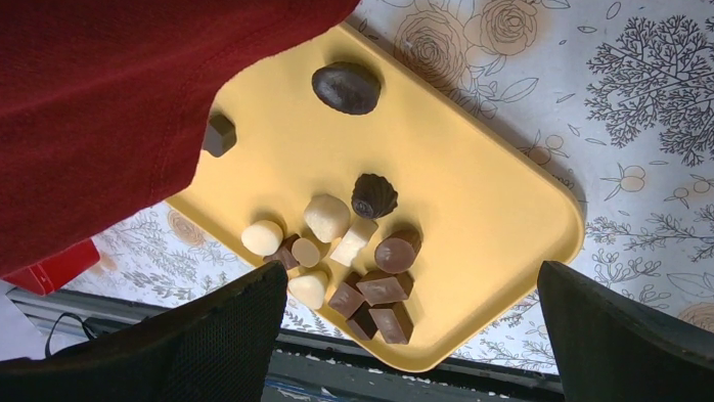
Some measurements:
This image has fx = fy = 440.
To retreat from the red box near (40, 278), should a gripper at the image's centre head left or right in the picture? Right
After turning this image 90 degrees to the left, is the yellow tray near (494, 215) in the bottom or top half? Top
